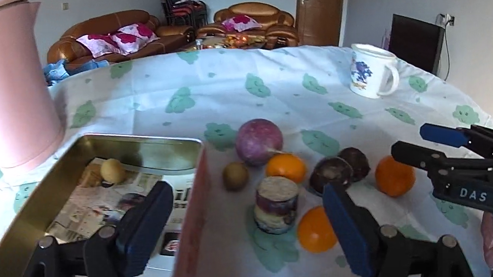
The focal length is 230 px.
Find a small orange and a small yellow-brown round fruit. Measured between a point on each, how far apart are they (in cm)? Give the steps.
Small orange: pixel (396, 177), depth ≈ 19.7 cm
Small yellow-brown round fruit: pixel (235, 175), depth ≈ 21.4 cm
Offset in the image plane ≈ 16.2 cm
Depth offset = 21.4 - 19.7 = 1.7 cm
Total distance = √(offset in the image plane² + depth offset²) = √(16.2² + 1.7²) = 16.3 cm
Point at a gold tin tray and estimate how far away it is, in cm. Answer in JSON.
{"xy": [172, 155], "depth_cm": 22.4}
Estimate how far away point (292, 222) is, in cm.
17.9
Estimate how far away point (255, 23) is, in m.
3.37
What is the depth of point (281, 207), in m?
0.17
